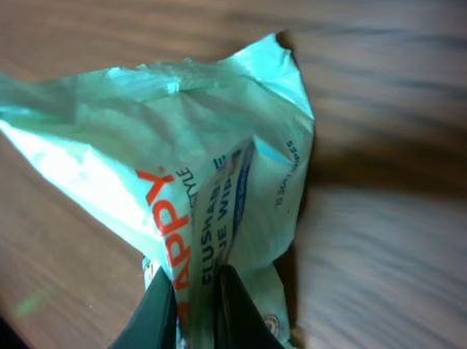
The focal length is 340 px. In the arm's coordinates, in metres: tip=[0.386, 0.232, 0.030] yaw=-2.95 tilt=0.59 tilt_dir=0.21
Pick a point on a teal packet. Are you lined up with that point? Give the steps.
Teal packet: at (198, 214)
Going straight down, the gripper lands at: (254, 219)
Gap right in the image ~ 0.004 m
Gap up in the image ~ 0.028 m
Image right, in the arm's axes = (cos(yaw), sin(yaw)) = (cos(-2.95), sin(-2.95)) = (-0.982, -0.190)
Image up, in the arm's axes = (-sin(yaw), cos(yaw)) = (0.190, -0.982)
Move = gap right * image right + gap up * image up = 0.004 * (-0.982, -0.190) + 0.028 * (0.190, -0.982) = (0.001, -0.028) m
New position = tip + move = (0.386, 0.232) + (0.001, -0.028) = (0.387, 0.204) m
Distance to move = sqrt(0.001**2 + (-0.028)**2) = 0.028 m
Lined up (within 0.02 m)? 0.028 >= 0.02, so no
